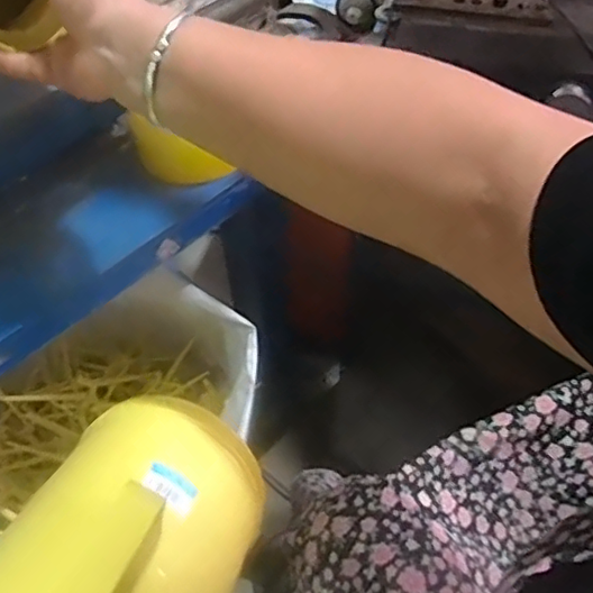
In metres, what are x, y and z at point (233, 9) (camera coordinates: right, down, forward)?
(-0.079, -0.357, 0.750)

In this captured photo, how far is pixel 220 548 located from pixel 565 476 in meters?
0.319

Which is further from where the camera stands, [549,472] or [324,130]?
[549,472]

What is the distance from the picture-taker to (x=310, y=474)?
65.1 cm

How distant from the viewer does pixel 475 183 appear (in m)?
0.281

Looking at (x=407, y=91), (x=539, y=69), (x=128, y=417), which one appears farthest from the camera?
(x=539, y=69)

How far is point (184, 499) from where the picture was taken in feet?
1.394

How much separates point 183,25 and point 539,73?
42.9 cm

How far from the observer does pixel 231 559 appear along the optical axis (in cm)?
42.2

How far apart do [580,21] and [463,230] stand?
48.6 cm

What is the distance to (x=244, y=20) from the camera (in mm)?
787

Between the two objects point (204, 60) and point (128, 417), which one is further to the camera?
point (128, 417)

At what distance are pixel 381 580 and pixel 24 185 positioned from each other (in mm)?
468

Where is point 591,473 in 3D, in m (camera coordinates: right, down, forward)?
(0.243, 0.144, 0.571)

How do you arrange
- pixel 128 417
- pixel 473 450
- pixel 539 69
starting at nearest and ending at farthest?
pixel 128 417, pixel 473 450, pixel 539 69

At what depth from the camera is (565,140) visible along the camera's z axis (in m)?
0.266

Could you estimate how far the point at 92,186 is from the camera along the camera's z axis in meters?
0.602

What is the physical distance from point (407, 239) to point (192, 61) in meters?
0.145

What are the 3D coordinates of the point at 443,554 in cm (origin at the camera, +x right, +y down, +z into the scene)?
(10.3, 18.2, 48.8)

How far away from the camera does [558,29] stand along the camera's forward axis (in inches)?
25.04

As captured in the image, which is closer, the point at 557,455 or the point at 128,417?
the point at 128,417

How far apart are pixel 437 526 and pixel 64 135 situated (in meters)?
0.484

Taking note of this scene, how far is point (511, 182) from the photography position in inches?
10.73
